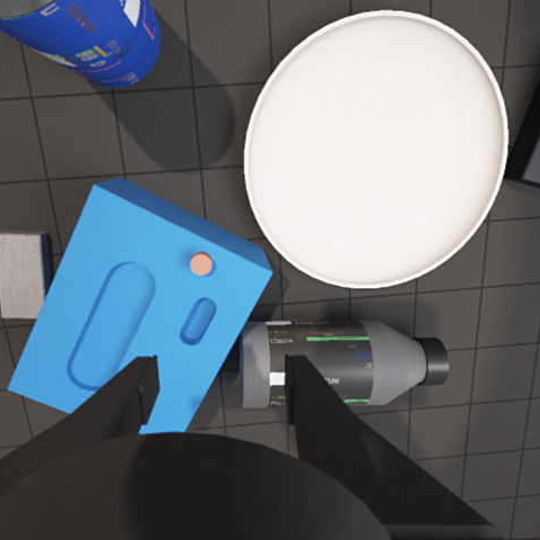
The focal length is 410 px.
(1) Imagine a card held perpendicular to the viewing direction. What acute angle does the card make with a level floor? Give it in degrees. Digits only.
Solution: 17
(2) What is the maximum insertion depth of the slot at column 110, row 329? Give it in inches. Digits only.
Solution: 0.2
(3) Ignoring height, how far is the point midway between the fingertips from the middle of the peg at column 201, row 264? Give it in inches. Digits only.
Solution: 0.5
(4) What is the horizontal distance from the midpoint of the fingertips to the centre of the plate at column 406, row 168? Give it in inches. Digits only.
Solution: 4.2
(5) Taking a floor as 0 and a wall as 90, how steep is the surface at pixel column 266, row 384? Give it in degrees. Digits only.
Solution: 3
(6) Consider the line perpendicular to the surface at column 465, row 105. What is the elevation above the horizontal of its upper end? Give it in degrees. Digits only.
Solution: 67
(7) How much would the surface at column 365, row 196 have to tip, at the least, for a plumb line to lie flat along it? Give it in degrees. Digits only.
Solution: 90
